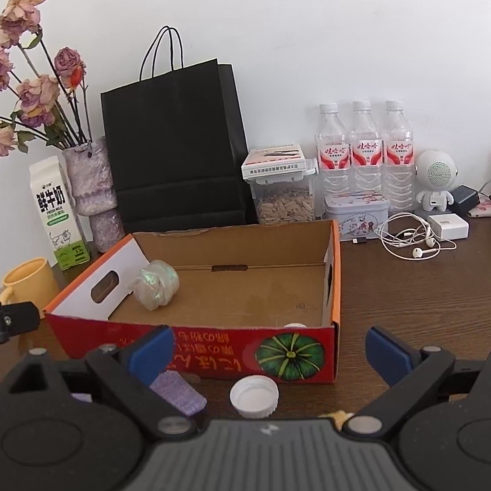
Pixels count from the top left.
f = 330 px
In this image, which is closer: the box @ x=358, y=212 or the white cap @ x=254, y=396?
That would be the white cap.
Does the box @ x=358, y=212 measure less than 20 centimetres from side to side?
yes
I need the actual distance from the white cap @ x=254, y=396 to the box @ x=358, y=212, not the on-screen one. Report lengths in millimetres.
Roughly 358 millimetres in a straight line.
